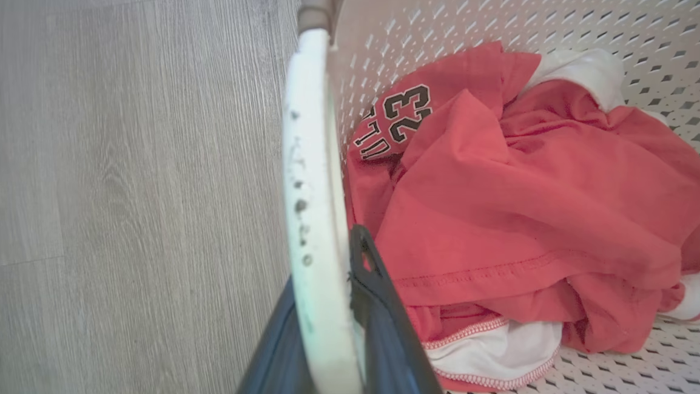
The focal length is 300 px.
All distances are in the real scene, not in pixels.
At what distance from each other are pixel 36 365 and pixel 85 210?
199mm

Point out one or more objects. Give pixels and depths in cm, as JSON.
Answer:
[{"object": "red shirt", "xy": [538, 200], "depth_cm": 13.8}]

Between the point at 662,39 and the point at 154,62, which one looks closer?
the point at 662,39

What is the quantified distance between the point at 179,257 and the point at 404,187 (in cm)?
31.5

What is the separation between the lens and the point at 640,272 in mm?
148

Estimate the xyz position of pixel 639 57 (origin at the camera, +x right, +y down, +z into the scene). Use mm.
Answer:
(204, -98, 198)

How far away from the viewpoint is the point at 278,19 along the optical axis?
0.391 meters

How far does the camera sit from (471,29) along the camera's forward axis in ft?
0.592

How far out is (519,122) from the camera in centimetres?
19.5

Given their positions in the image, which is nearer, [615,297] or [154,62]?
[615,297]

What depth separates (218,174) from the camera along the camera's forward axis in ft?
1.193

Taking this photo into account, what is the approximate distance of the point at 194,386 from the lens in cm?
34.2

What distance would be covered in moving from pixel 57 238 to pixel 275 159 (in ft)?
0.914

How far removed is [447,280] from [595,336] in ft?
0.338

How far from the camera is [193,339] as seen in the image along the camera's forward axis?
347 millimetres

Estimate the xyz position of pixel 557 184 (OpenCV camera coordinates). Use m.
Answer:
(0.100, -0.006, 0.141)

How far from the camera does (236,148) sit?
14.52 inches

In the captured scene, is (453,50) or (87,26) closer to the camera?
(453,50)
